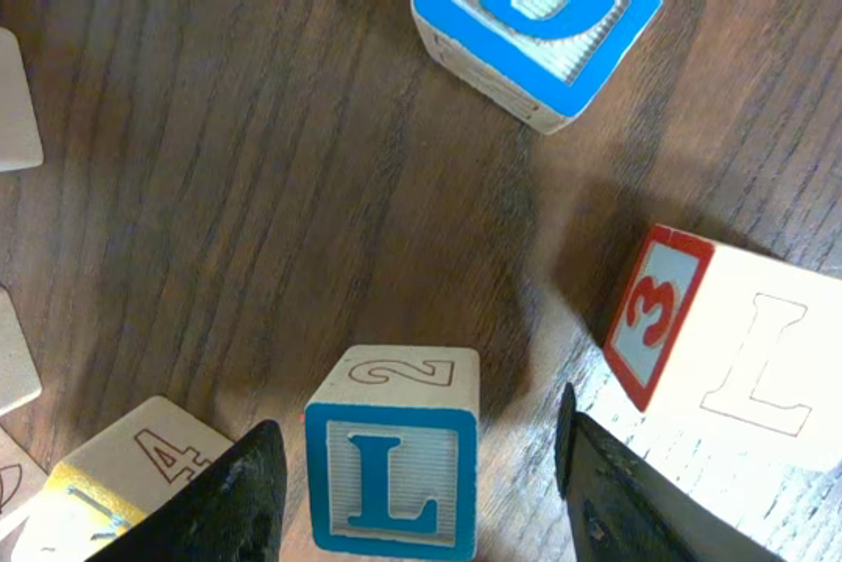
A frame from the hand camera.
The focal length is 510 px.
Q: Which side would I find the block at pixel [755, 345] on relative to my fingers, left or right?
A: Right
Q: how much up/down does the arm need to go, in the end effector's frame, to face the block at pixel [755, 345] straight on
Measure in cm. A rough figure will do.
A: Up by 3 cm
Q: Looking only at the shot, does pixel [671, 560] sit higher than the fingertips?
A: No
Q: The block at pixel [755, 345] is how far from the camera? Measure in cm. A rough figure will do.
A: 8 cm
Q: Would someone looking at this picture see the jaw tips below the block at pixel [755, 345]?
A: Yes
